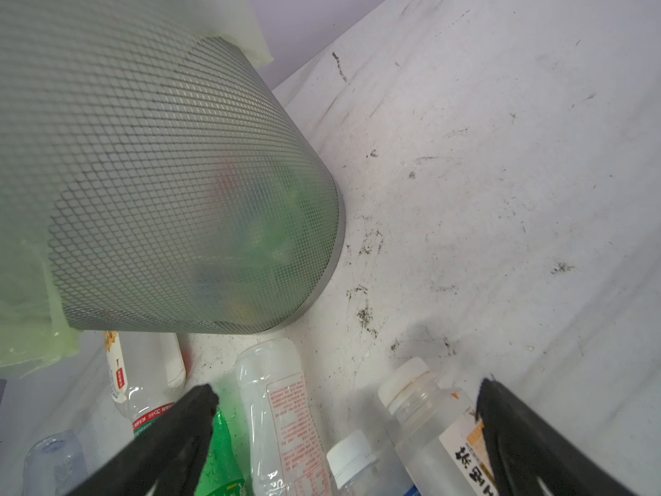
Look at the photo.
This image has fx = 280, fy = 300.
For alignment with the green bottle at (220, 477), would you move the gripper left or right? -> left
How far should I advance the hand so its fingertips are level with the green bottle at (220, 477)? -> 6.2 centimeters
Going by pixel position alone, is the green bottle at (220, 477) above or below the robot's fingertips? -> below
